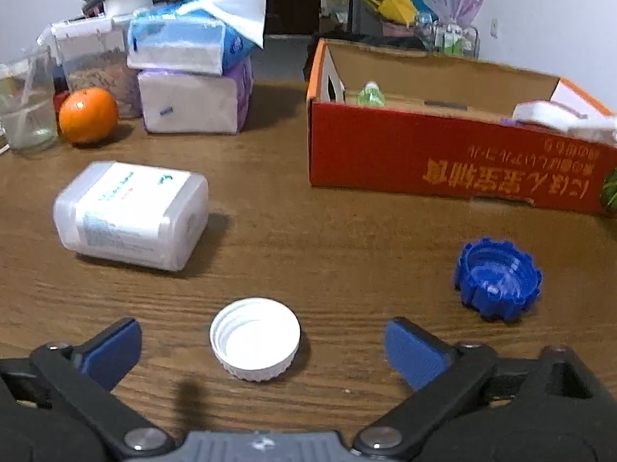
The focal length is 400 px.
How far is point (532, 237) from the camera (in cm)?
25.3
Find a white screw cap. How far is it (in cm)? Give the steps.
Location: (254, 345)
Endpoints: (208, 336), (299, 342)
Span in pixels = sqrt((299 - 208)**2 + (342 - 336)**2) = 91 px
Physical span ~ 4.2 cm
Depth = focal length * physical span / span in pixels = 400 * 4.2 / 91 = 18.5 cm
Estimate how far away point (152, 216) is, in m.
0.22
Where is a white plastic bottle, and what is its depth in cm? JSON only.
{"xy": [130, 223], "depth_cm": 21.7}
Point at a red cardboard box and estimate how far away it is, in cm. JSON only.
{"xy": [477, 165], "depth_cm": 27.0}
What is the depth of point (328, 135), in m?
0.28
